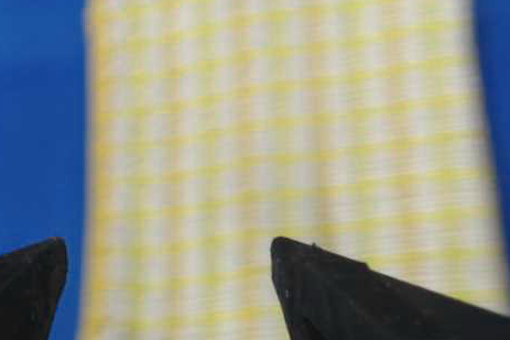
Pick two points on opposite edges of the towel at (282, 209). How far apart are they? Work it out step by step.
Actual size ≈ 14.0 cm
Edges: (88, 209), (497, 209)
Size in the image = 497 - 88 = 409 px
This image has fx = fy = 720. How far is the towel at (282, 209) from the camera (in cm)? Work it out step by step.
Depth = focal length * actual size / size in the image = 720 * 14.0 / 409 = 24.6 cm
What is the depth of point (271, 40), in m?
0.260
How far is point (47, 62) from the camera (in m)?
0.285
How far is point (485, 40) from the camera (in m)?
0.246
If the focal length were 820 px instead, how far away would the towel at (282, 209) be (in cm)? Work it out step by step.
Depth = focal length * actual size / size in the image = 820 * 14.0 / 409 = 28.1 cm
